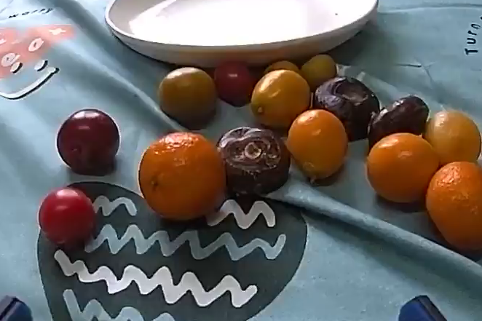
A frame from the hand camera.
Q: In the real world, how wide is the large orange near x=179, y=174, in metres? Roughly is fine.
A: 0.04
Q: Between the large orange near x=179, y=174 and the white oval plate near x=228, y=10, what's the distance, in metres? Roughly is fine.
A: 0.27
Q: Which lies at the greater depth: the large orange near x=179, y=174 or the white oval plate?
A: white oval plate
